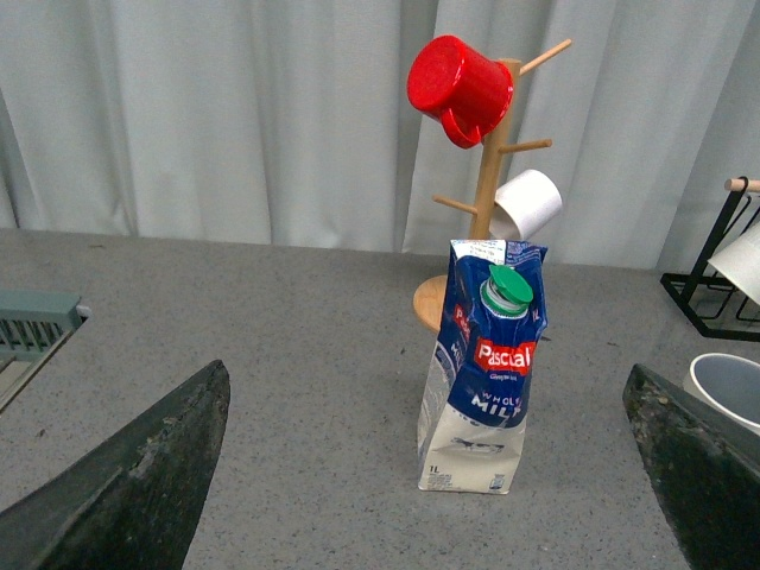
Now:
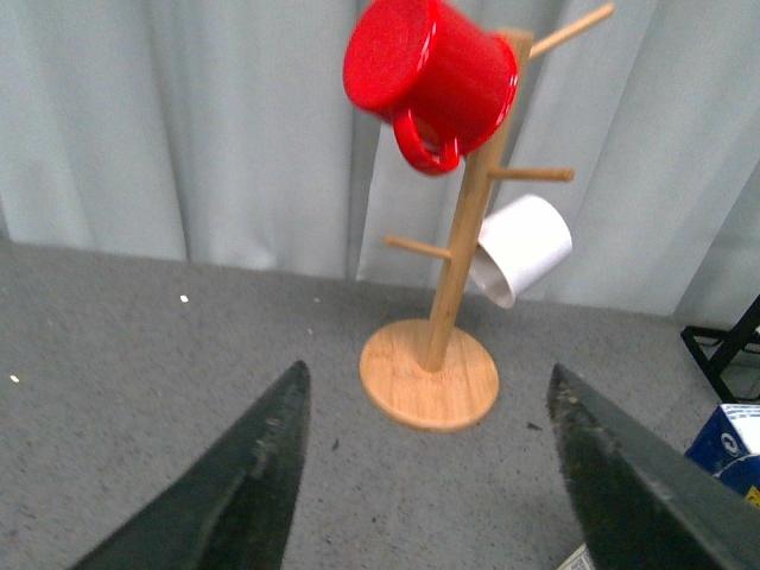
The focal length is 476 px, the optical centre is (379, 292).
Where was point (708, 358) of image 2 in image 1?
[680, 293]
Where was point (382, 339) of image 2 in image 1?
[428, 286]
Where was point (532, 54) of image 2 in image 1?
[522, 71]
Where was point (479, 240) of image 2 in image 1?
[495, 200]
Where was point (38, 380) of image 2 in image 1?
[189, 318]
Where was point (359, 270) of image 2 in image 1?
[404, 244]
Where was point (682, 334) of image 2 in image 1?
[661, 280]
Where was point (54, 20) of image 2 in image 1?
[192, 73]
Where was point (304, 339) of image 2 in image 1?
[369, 290]
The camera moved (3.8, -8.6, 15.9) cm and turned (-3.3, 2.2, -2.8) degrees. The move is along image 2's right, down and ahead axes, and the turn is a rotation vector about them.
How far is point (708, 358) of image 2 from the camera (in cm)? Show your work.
Same point in image 1: (680, 293)
Lens distortion: small
Corrected for the turn = (680, 293) rotated by (3.3, -2.2, 2.8) degrees = (655, 280)
Parallax in y = 280 - 358 = -78 px
Pixels from centre = 280 - 292 = -12 px
Depth = (focal length * move down - pixels from centre * move ahead) / parallax = (476 * (-8.6) - (-12) * 15.9) / (-78) = (-4093.6 - (-190.8)) / (-78) = -3902.8 / (-78) = 50.0 cm
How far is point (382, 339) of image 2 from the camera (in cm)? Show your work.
Same point in image 1: (428, 286)
Lens distortion: small
Corrected for the turn = (428, 286) rotated by (3.3, -2.2, 2.8) degrees = (411, 261)
Parallax in y = 261 - 339 = -78 px
Pixels from centre = 261 - 292 = -31 px
Depth = (focal length * move down - pixels from centre * move ahead) / parallax = (476 * (-8.6) - (-31) * 15.9) / (-78) = (-4093.6 - (-492.9)) / (-78) = -3600.7 / (-78) = 46.2 cm
